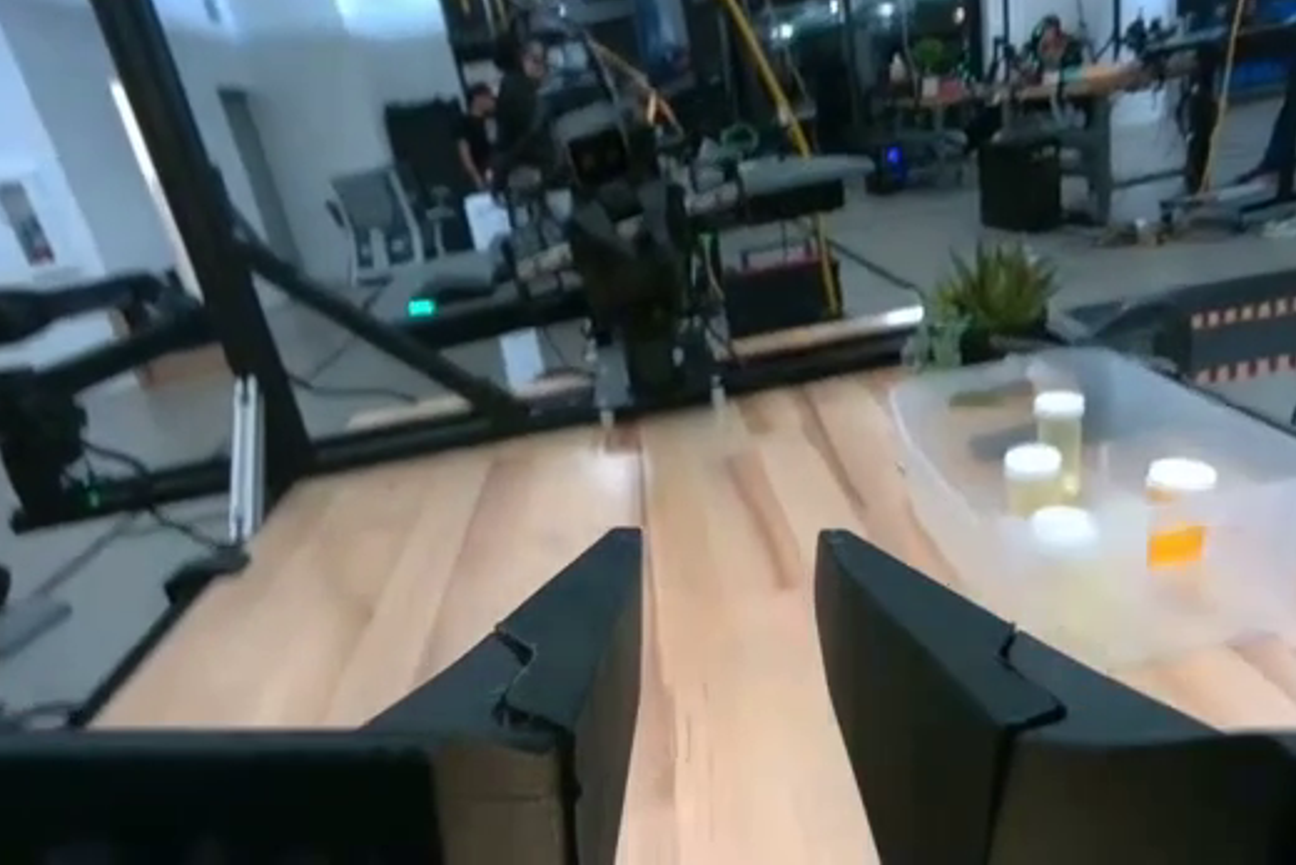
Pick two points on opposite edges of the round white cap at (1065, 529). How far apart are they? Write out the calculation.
True size ≈ 2.7 cm
Endpoints: (1030, 529), (1097, 529)
Size in pixels = 1097 - 1030 = 67 px
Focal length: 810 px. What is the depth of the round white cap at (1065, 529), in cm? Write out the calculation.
Depth = focal length * true size / size in pixels = 810 * 2.7 / 67 = 32.6 cm
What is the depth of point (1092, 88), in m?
4.43
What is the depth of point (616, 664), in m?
0.08
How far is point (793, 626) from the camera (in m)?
0.43
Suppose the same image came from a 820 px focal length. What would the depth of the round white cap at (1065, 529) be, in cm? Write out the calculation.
Depth = focal length * true size / size in pixels = 820 * 2.7 / 67 = 33.0 cm
